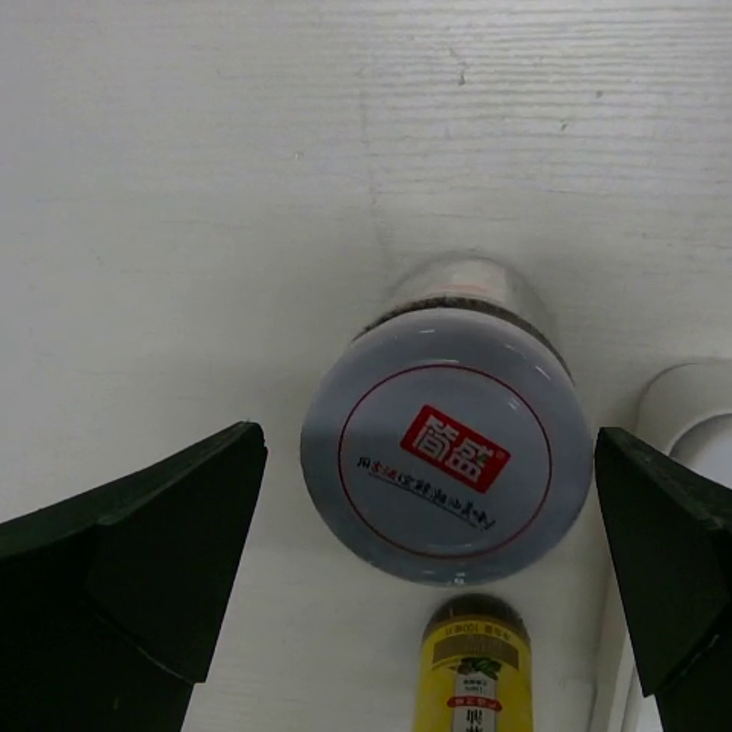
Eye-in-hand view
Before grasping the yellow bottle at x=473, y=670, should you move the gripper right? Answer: Yes
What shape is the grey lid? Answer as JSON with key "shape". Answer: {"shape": "circle"}
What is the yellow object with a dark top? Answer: a small bottle
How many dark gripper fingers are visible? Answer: There are two dark gripper fingers visible.
